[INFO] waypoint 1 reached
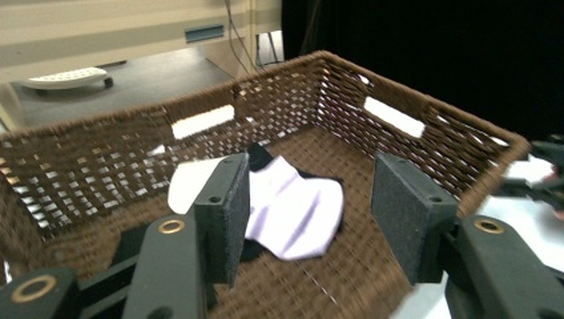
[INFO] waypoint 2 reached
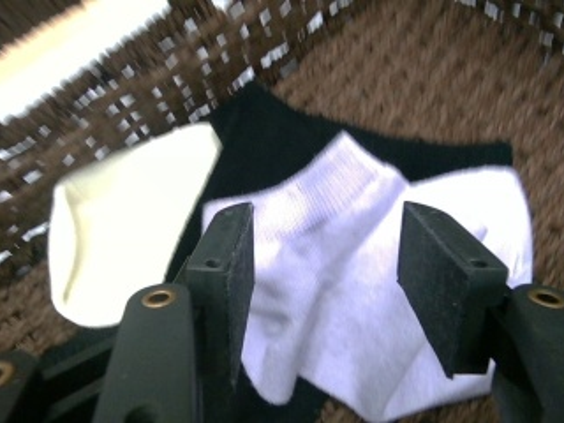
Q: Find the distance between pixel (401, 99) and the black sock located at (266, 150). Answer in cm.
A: About 9.4 centimetres.
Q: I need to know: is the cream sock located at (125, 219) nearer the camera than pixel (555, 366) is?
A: No.
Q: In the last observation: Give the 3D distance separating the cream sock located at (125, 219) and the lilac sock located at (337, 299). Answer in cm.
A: About 9.9 centimetres.
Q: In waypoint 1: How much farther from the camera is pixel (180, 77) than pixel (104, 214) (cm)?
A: About 158.6 centimetres.
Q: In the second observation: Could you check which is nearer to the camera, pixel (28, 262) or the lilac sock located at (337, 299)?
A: The lilac sock located at (337, 299).
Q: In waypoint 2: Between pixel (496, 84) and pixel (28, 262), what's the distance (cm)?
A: About 24.6 centimetres.
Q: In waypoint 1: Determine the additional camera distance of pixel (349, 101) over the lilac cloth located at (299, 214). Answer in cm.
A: About 10.2 centimetres.
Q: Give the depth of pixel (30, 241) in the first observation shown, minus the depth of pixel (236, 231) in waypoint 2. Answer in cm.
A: 15.0 centimetres.
